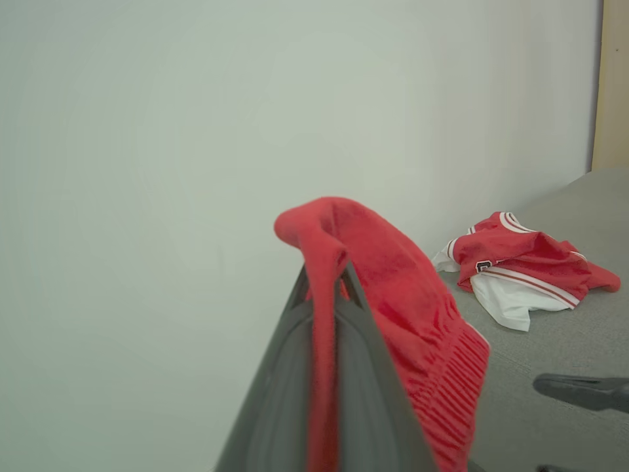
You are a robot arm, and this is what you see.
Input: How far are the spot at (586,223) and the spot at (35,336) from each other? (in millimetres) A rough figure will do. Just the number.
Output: 1054
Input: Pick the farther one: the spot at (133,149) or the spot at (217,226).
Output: spot at (217,226)
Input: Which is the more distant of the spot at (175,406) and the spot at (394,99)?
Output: spot at (394,99)
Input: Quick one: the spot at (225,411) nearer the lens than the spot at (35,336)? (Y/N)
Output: N
